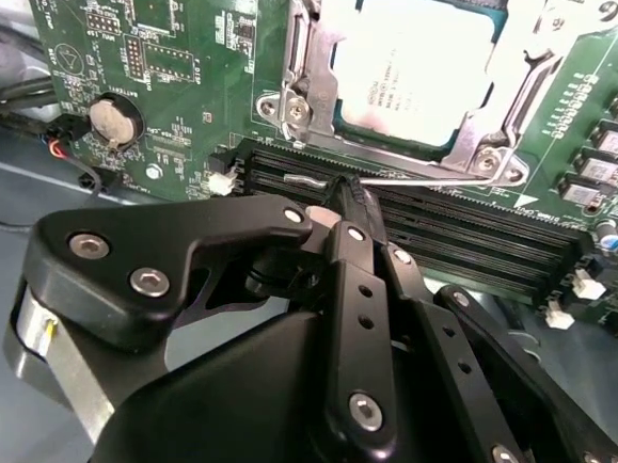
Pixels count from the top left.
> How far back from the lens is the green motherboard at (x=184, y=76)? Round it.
~16 cm
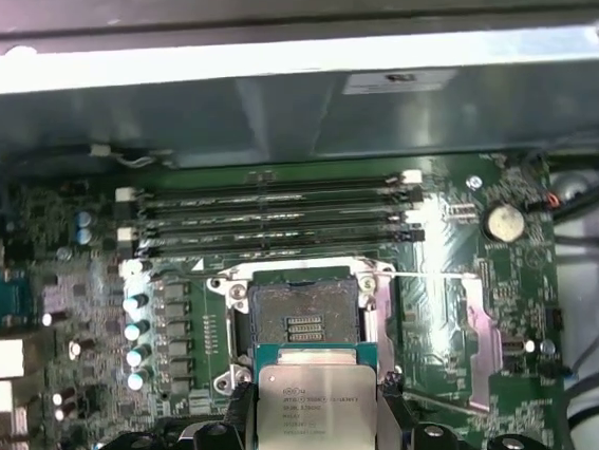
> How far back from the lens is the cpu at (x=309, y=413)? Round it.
~15 cm
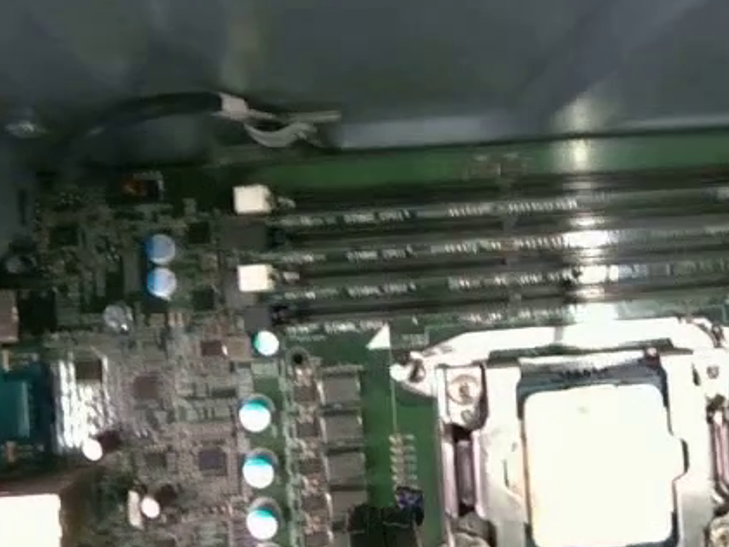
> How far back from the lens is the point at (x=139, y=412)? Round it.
~19 cm
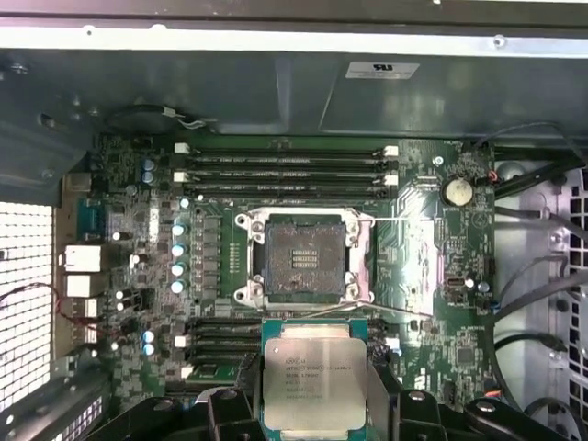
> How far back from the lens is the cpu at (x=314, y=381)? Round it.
~15 cm
